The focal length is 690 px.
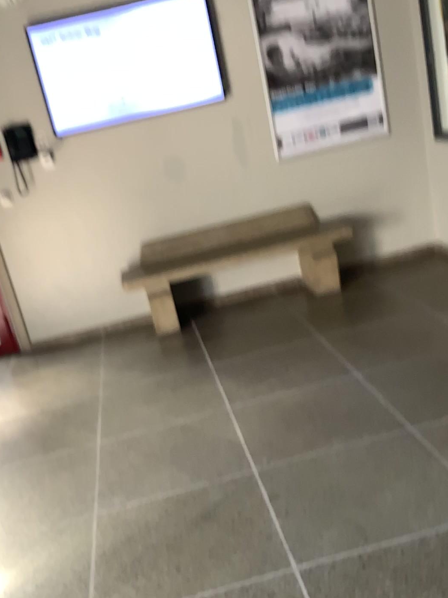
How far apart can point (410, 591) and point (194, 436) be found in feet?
4.69

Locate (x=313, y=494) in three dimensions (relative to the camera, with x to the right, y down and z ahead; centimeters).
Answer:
(34, 74, 257)

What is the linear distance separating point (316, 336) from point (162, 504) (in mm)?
1777

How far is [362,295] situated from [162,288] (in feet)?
4.58

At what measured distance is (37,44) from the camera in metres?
4.77

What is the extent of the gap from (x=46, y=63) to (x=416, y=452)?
362 cm

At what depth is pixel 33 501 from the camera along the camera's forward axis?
2.97 meters

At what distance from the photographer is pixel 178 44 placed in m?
4.95

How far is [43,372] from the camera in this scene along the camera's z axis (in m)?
4.71

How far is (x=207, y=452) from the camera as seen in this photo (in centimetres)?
306

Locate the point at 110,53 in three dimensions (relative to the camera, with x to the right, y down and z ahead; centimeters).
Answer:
(-78, -168, 486)

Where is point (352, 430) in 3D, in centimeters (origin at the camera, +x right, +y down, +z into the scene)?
(56, 57, 299)

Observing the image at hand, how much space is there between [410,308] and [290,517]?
222 centimetres

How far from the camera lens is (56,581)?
2.39 m

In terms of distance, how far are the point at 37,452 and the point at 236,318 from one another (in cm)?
191

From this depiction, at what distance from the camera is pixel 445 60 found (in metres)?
4.68

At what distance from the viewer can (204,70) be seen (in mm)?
5055

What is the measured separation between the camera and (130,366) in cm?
444
